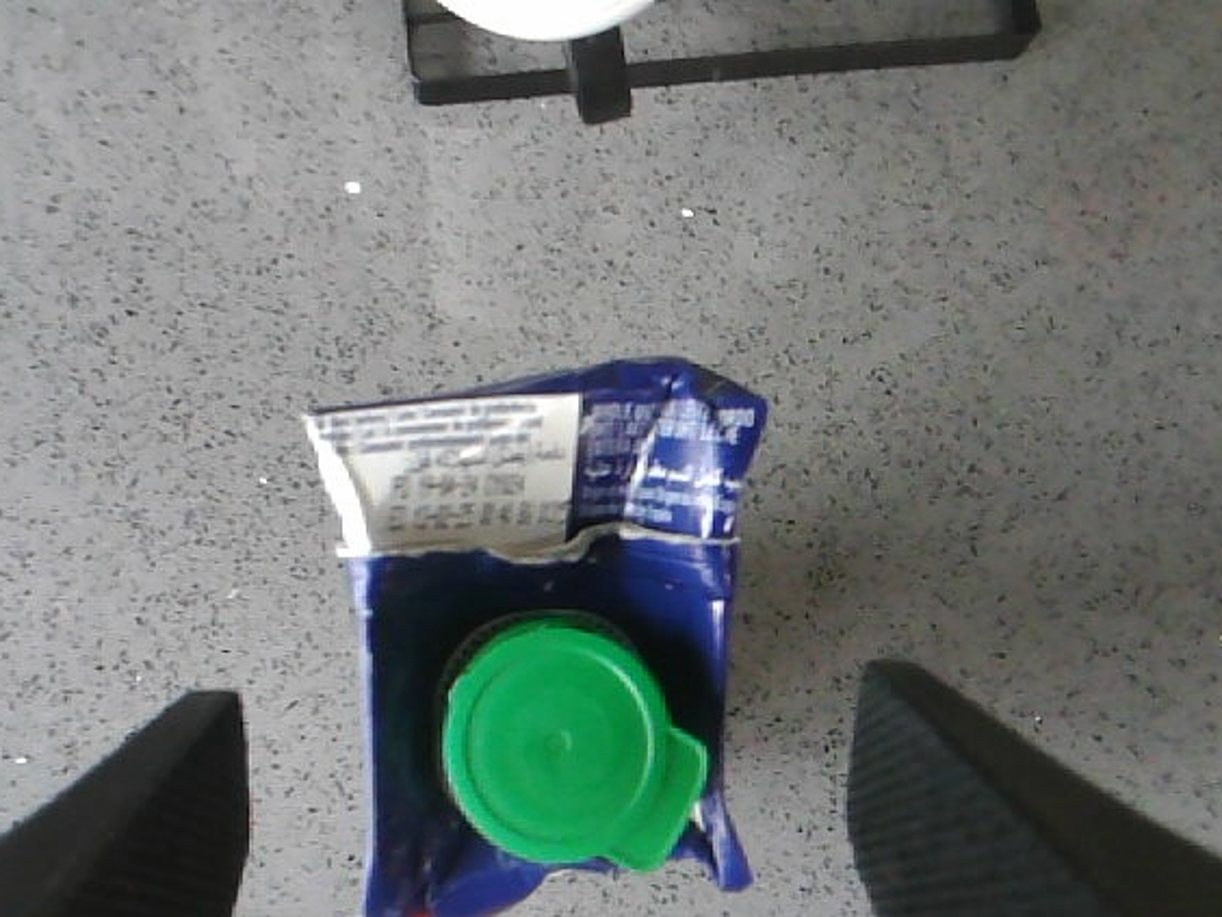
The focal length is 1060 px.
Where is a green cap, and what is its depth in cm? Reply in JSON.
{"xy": [570, 768], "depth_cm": 14.8}
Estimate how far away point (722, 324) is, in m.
0.378
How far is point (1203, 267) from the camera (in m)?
0.393
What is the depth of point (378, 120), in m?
0.389
